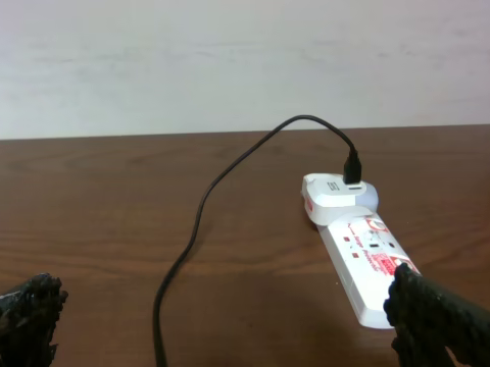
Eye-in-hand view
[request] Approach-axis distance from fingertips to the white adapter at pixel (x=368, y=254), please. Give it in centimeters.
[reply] 17.7 cm from the fingertips.
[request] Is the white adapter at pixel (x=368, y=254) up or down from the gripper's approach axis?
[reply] Go down.
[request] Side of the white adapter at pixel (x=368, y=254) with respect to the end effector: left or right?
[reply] Right!
